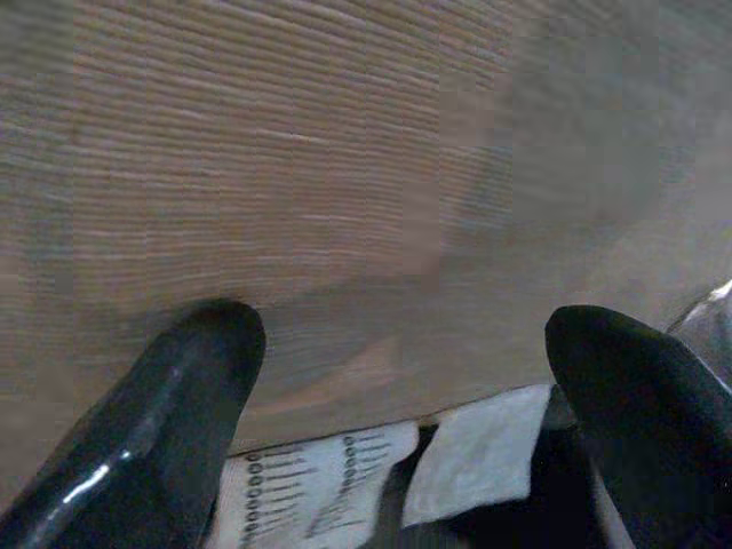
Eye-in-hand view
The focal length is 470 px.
Operator: Estimate the distance that separates the surface at (x=429, y=360) and the surface at (x=599, y=182). [centimetres]
Robot: Around 7.9 centimeters.
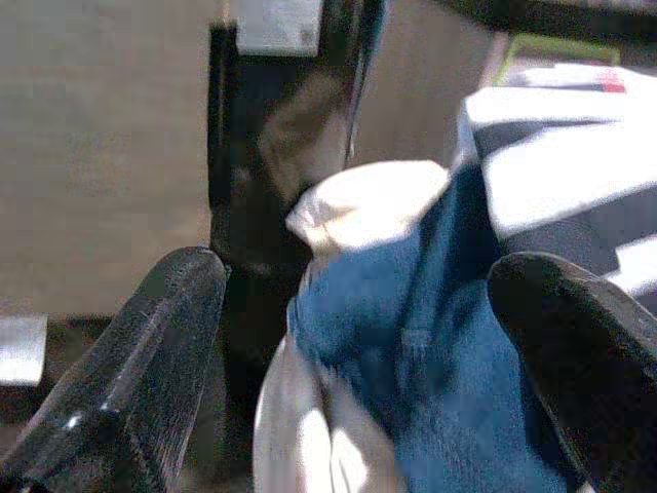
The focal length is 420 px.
Operator: Estimate the distance that separates the surface at (x=608, y=304) and the surface at (x=138, y=233). [centimetres]
Robot: Around 31.4 centimeters.
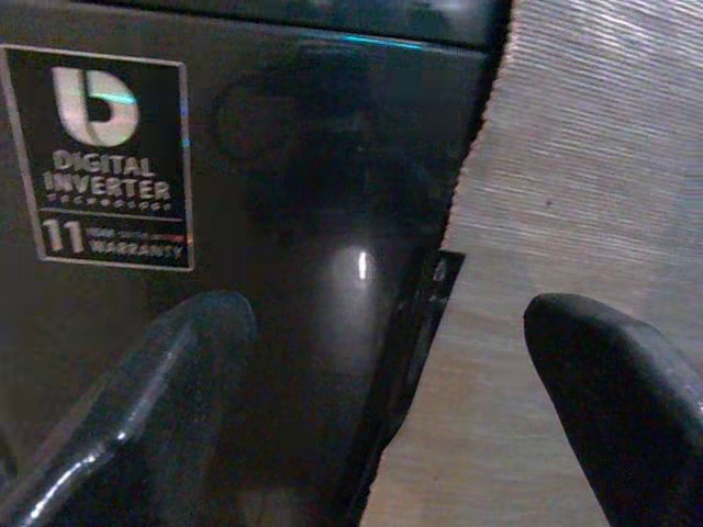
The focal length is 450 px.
Operator: Estimate the distance that separates the surface at (x=211, y=337) and the surface at (x=84, y=131). [centimetres]
Robot: Around 9.4 centimeters.
